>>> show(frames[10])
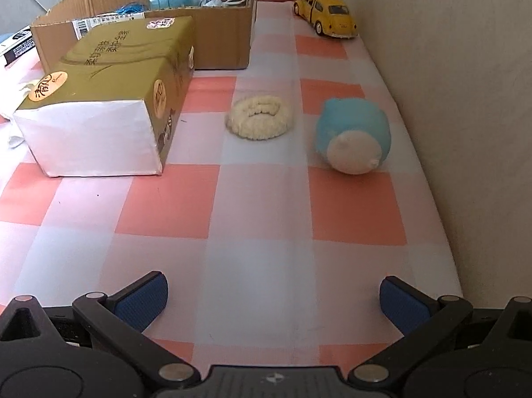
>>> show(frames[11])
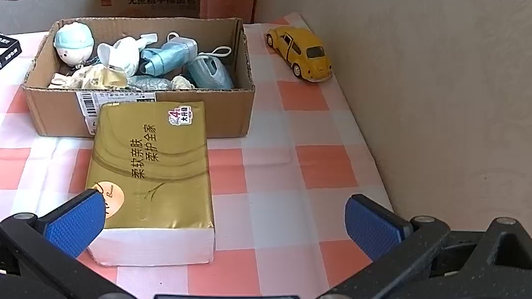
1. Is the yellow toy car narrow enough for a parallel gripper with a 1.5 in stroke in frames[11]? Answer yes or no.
no
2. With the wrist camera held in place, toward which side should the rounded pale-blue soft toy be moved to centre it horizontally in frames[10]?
left
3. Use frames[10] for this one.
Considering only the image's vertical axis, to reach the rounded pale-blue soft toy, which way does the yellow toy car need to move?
down
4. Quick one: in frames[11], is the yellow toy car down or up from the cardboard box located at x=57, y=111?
up
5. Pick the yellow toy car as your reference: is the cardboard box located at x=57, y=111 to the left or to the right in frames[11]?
left
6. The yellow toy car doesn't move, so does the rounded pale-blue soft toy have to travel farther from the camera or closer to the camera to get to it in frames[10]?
farther
